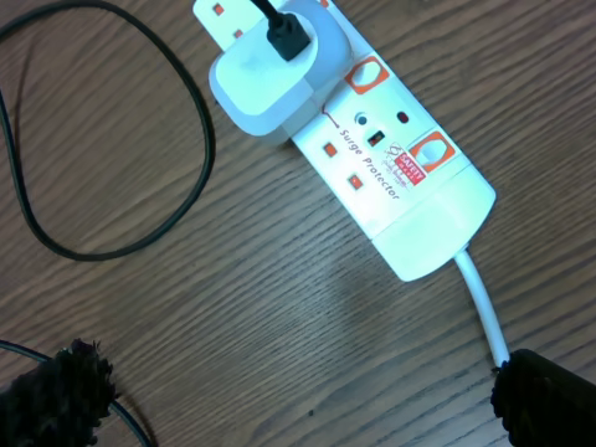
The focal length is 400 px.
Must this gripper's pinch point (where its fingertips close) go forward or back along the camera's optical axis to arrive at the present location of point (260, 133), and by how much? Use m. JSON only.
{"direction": "forward", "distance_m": 0.102}

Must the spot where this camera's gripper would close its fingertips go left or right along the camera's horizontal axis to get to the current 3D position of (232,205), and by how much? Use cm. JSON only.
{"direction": "left", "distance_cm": 4.4}

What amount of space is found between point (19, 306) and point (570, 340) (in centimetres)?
35.6

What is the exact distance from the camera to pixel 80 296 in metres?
0.283

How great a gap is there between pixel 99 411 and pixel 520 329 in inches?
7.99

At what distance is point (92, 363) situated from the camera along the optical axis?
0.286ft

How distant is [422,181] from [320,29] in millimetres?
88

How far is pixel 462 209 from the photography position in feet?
0.644

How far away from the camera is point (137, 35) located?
0.911ft

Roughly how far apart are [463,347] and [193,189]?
0.617 feet

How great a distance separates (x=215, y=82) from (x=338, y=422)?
7.85 inches

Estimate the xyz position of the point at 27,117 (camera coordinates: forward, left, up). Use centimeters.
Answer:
(30.0, 19.8, 7.8)

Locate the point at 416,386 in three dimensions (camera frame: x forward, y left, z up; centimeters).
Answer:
(22.3, -6.7, -9.1)

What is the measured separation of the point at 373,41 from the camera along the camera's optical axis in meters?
0.236

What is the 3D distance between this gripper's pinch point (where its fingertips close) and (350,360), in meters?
0.148

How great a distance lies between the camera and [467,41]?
222 mm

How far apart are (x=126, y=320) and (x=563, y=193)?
0.276 m

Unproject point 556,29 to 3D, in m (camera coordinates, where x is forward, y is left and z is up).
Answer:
(0.210, -0.140, 0.105)

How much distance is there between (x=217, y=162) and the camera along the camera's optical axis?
0.259m

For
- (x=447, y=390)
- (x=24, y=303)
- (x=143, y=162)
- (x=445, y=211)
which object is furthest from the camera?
(x=24, y=303)

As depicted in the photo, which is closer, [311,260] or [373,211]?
[373,211]

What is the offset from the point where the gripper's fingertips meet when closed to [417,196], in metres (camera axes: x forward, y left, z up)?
(0.106, -0.057, 0.048)

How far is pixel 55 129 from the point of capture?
0.293m

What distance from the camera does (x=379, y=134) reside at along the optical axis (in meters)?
0.208

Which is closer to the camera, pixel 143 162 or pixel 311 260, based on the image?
pixel 311 260

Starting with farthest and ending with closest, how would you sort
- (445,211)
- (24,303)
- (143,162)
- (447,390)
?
(24,303) > (143,162) > (447,390) > (445,211)

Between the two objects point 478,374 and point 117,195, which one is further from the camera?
point 117,195
